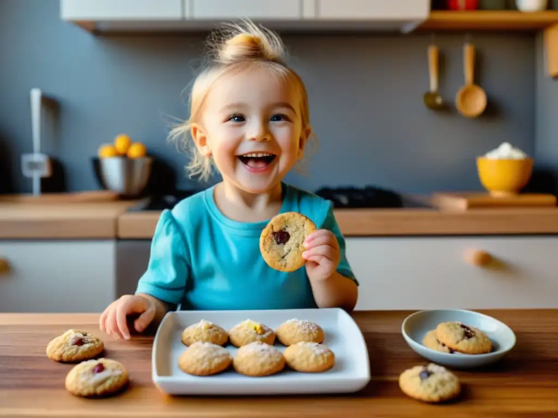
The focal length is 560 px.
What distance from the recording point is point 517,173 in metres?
1.99

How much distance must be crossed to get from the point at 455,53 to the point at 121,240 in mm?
1561

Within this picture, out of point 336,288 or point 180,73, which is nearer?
point 336,288

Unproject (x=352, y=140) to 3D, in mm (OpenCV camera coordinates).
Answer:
(311, -293, 2395)

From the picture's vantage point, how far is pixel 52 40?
7.65 ft

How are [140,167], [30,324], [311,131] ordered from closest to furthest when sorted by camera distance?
1. [30,324]
2. [311,131]
3. [140,167]

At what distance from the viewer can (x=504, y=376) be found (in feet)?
2.21

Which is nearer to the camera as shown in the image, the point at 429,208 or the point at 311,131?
the point at 311,131

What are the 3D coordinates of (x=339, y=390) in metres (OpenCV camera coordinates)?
(0.07, 0.20, 0.62)

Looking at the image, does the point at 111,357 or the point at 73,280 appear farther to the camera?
the point at 73,280

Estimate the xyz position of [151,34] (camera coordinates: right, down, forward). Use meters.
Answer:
(-0.52, -0.72, 2.32)

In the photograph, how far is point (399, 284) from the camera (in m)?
1.84

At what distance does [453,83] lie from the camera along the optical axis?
238 cm

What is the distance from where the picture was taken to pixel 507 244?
1.83 meters

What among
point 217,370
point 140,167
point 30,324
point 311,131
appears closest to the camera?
point 217,370

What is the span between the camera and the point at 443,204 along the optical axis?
80.2 inches

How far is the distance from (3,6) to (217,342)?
213 cm

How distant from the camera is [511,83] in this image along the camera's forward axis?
2.39 metres

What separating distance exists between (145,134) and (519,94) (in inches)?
62.8

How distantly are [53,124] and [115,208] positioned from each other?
64cm

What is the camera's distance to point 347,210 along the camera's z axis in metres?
1.85

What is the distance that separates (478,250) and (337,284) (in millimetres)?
1008

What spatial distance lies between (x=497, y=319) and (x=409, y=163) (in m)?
1.57
